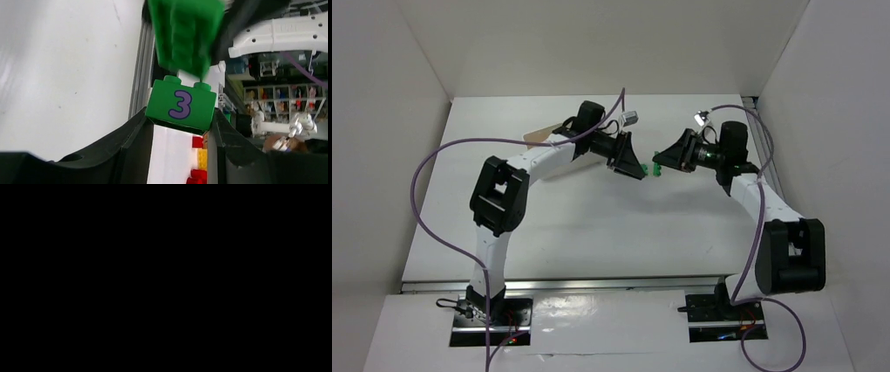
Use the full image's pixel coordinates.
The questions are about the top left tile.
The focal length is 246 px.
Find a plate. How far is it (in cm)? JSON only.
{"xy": [185, 28], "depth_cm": 11.1}
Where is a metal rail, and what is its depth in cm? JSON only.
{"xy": [142, 59], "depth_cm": 46.2}
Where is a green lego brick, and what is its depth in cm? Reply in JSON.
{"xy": [182, 104], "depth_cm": 12.2}
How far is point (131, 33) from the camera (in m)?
0.434
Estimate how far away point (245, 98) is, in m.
5.979
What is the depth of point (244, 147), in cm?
8.6
